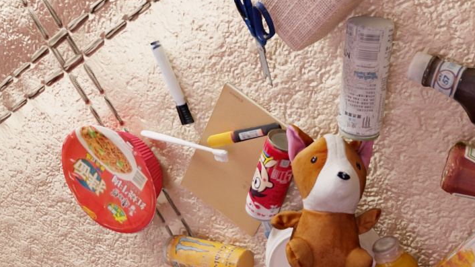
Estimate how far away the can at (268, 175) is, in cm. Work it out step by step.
Opposite edges: (285, 130), (255, 219)
Actual span ≈ 13.6 cm
Apparent span = sqrt((285 - 255)^2 + (219 - 130)^2) = 94 px
Focal length ≈ 620 px
Distance = focal length * actual span / apparent span = 620 * 13.6 / 94 = 89.7 cm
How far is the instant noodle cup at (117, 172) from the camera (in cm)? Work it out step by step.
Opposite edges: (109, 129), (109, 229)
Actual span ≈ 16.7 cm
Apparent span = 229 - 129 = 100 px
Distance = focal length * actual span / apparent span = 620 * 16.7 / 100 = 103.5 cm
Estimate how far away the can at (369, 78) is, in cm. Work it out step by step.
Opposite edges: (371, 16), (357, 140)
Actual span ≈ 15.6 cm
Apparent span = sqrt((371 - 357)^2 + (140 - 16)^2) = 125 px
Distance = focal length * actual span / apparent span = 620 * 15.6 / 125 = 77.4 cm
